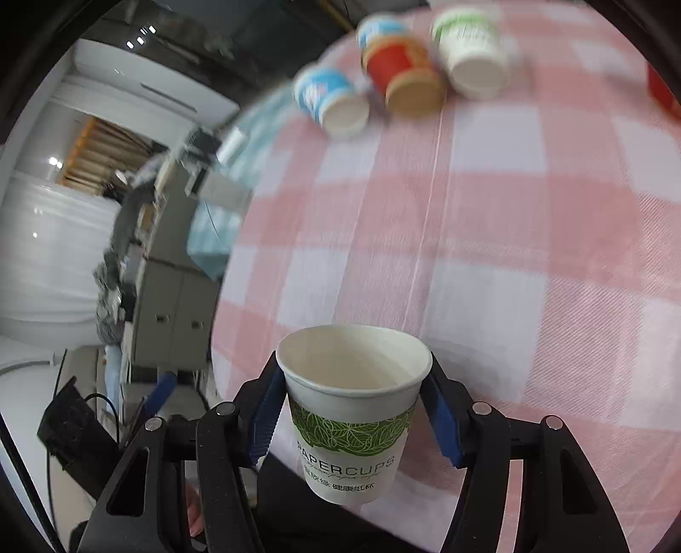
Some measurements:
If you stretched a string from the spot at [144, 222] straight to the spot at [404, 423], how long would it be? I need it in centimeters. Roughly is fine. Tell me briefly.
The estimated distance from the spot at [404, 423] to the spot at [144, 222] is 119cm.
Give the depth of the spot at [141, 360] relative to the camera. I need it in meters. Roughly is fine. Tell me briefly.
From where the picture was taken, the spot at [141, 360] is about 0.80m away.
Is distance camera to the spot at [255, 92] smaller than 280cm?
Yes.
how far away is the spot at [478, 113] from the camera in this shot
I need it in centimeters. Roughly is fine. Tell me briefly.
From where the picture was taken, the spot at [478, 113] is about 16cm away.
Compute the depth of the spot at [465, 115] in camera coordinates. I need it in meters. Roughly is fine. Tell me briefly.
In this image, the depth of the spot at [465, 115] is roughly 0.17m.
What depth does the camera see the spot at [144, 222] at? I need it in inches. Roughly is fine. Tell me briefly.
The z-distance from the camera to the spot at [144, 222] is 32in.
